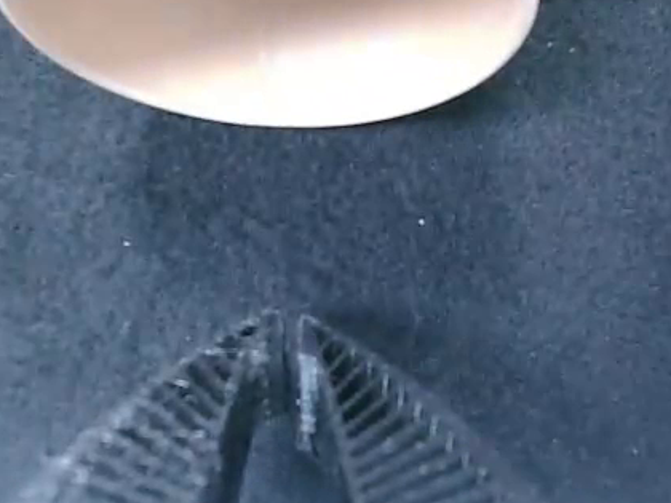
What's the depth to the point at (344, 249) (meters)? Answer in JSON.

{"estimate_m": 0.141}

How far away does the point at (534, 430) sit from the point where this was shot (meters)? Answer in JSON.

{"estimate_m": 0.137}

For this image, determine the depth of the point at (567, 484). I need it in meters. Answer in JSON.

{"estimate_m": 0.135}

